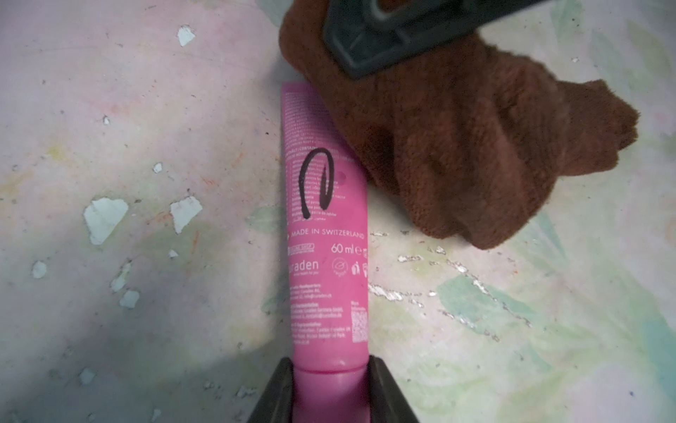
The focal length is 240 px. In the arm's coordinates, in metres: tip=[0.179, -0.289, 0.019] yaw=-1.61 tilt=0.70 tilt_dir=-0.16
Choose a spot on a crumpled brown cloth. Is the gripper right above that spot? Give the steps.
Crumpled brown cloth: pixel (457, 147)
Spot straight below the gripper: (331, 359)
Error right in the image ≈ 0.034 m
Error up in the image ≈ 0.064 m
Image right, in the arm's axes = (cos(yaw), sin(yaw)) = (cos(-1.61), sin(-1.61)) = (-0.039, -0.999)
Image up, in the arm's axes = (-sin(yaw), cos(yaw)) = (0.999, -0.039)
Move = error right × image right + error up × image up = 0.034 × (-0.039, -0.999) + 0.064 × (0.999, -0.039) = (0.063, -0.036) m
Target = tip + move = (0.179, -0.289) + (0.063, -0.036) = (0.242, -0.325) m
Length of the move = √(0.063² + (-0.036)²) = 0.073 m
Lined up (within 0.02 m)? 0.073 ≥ 0.02, so no
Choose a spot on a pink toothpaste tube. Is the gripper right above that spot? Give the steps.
Pink toothpaste tube: pixel (327, 257)
Spot straight below the gripper: (331, 359)
Error right in the image ≈ -0.002 m
Error up in the image ≈ 0.037 m
Image right, in the arm's axes = (cos(yaw), sin(yaw)) = (cos(-1.61), sin(-1.61)) = (-0.039, -0.999)
Image up, in the arm's axes = (-sin(yaw), cos(yaw)) = (0.999, -0.039)
Move = error right × image right + error up × image up = -0.002 × (-0.039, -0.999) + 0.037 × (0.999, -0.039) = (0.037, 0.001) m
Target = tip + move = (0.179, -0.289) + (0.037, 0.001) = (0.216, -0.288) m
Length of the move = √(0.037² + 0.001²) = 0.037 m
Lined up (within 0.02 m)? 0.037 ≥ 0.02, so no
